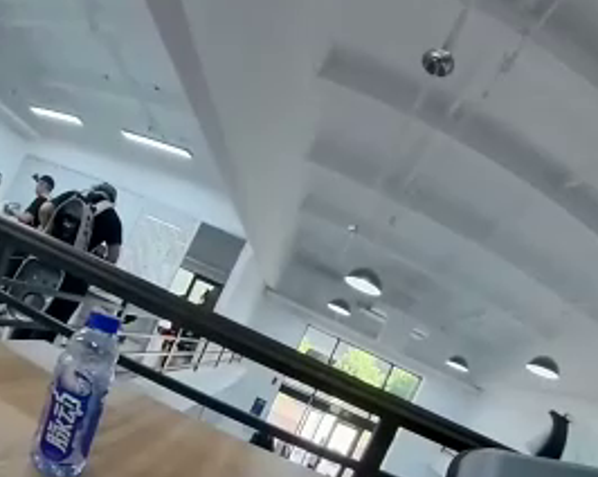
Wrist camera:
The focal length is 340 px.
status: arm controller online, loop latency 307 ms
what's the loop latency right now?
the loop latency is 307 ms.
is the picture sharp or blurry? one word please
blurry
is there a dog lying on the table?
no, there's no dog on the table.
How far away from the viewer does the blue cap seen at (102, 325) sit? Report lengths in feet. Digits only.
1.2
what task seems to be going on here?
maybe handling a plastic bottle
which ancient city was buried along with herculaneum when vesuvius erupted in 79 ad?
pompeii was buried in that eruption.
